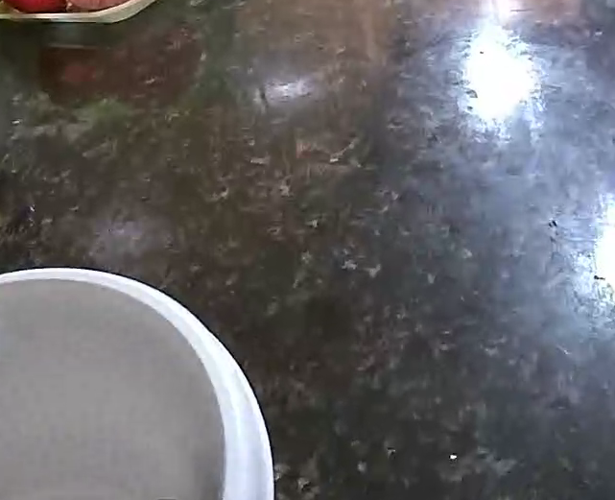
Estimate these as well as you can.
pixel of the white bowl: 51,405
farthest of the surface at 59,119 and the surface at 142,351: the surface at 59,119
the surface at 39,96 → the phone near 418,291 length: not in view
dist the surface at 527,40 to the surface at 15,432: 29.6 cm
